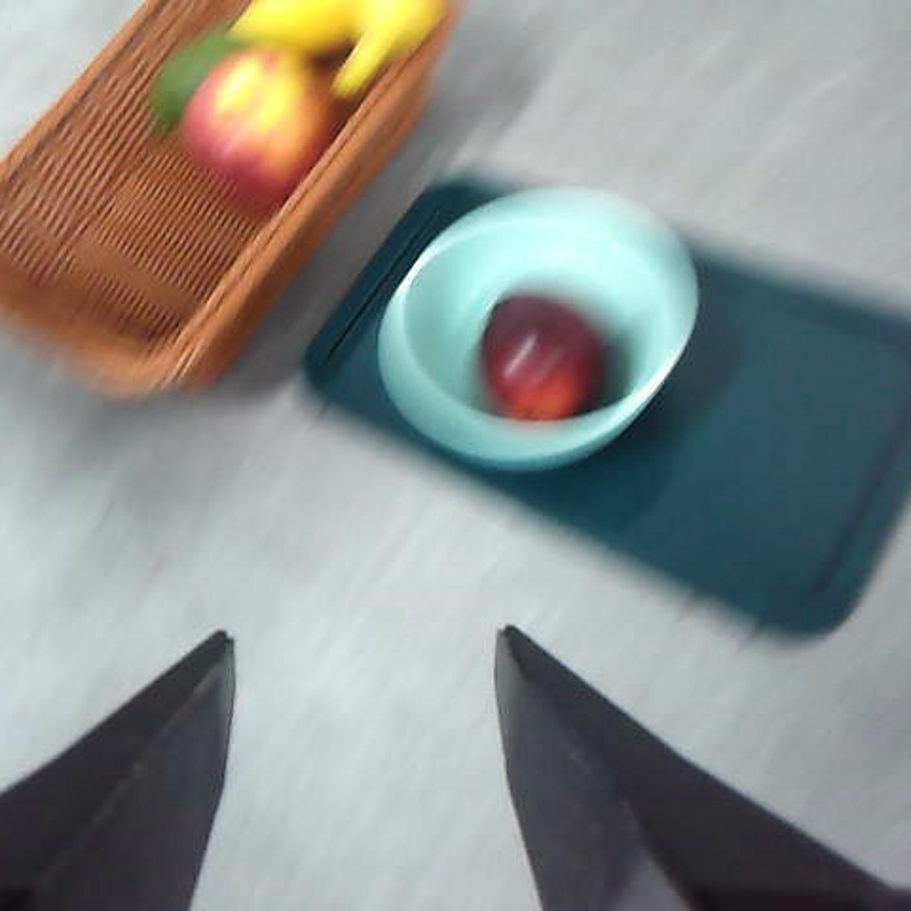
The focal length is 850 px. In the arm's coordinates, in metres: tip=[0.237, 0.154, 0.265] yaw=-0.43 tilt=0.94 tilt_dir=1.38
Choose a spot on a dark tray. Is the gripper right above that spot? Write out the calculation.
Dark tray: pixel (756, 484)
Where the gripper would land: (547, 848)
Gap right in the image ≈ 0.099 m
Gap up in the image ≈ 0.134 m
Image right, in the arm's axes = (cos(yaw), sin(yaw)) = (cos(-0.43), sin(-0.43)) = (0.909, -0.417)
Image up, in the arm's axes = (-sin(yaw), cos(yaw)) = (0.417, 0.909)
Move = gap right × image right + gap up × image up = 0.099 × (0.909, -0.417) + 0.134 × (0.417, 0.909) = (0.146, 0.081) m
Goal = tip + move = (0.237, 0.154) + (0.146, 0.081) = (0.383, 0.235) m
Length of the move = √(0.146² + 0.081²) = 0.167 m
Lined up (within 0.02 m)? 0.167 ≥ 0.02, so no
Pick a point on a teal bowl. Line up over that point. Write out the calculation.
Teal bowl: pixel (583, 247)
Where the gripper would land: (547, 848)
Gap right in the image ≈ 0.045 m
Gap up in the image ≈ 0.234 m
Image right, in the arm's axes = (cos(yaw), sin(yaw)) = (cos(-0.43), sin(-0.43)) = (0.909, -0.417)
Image up, in the arm's axes = (-sin(yaw), cos(yaw)) = (0.417, 0.909)
Move = gap right × image right + gap up × image up = 0.045 × (0.909, -0.417) + 0.234 × (0.417, 0.909) = (0.138, 0.194) m
Goal = tip + move = (0.237, 0.154) + (0.138, 0.194) = (0.375, 0.348) m
Length of the move = √(0.138² + 0.194²) = 0.238 m
Lined up before moving (within 0.02 m)? 0.238 ≥ 0.02, so no
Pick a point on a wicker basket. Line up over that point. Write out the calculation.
Wicker basket: pixel (99, 241)
Where the gripper would land: (547, 848)
Gap right in the image ≈ -0.225 m
Gap up in the image ≈ 0.328 m
Image right, in the arm's axes = (cos(yaw), sin(yaw)) = (cos(-0.43), sin(-0.43)) = (0.909, -0.417)
Image up, in the arm's axes = (-sin(yaw), cos(yaw)) = (0.417, 0.909)
Move = gap right × image right + gap up × image up = -0.225 × (0.909, -0.417) + 0.328 × (0.417, 0.909) = (-0.068, 0.392) m
Goal = tip + move = (0.237, 0.154) + (-0.068, 0.392) = (0.169, 0.546) m
Length of the move = √((-0.068)² + 0.392²) = 0.398 m
Lined up before moving (within 0.02 m)? 0.398 ≥ 0.02, so no
